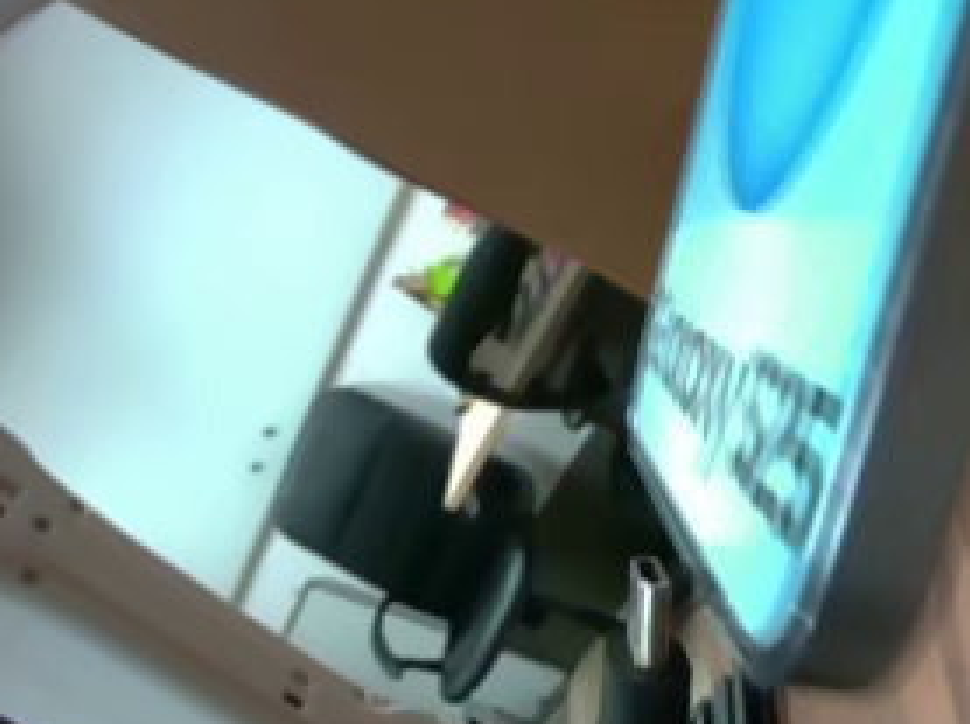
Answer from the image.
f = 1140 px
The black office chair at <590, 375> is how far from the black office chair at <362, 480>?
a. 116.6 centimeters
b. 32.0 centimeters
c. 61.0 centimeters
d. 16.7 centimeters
a.

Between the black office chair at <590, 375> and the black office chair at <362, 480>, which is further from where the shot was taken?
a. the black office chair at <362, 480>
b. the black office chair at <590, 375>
a.

